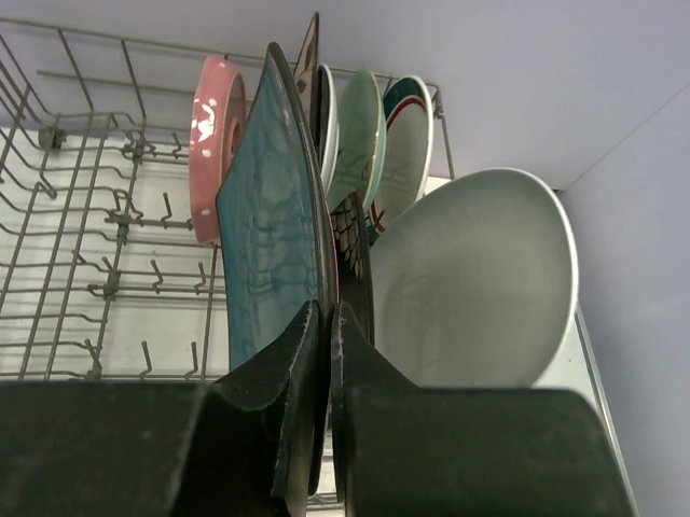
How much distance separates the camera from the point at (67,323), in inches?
18.5
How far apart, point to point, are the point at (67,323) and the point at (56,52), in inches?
12.0
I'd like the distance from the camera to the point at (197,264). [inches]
20.8
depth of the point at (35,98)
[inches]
20.2
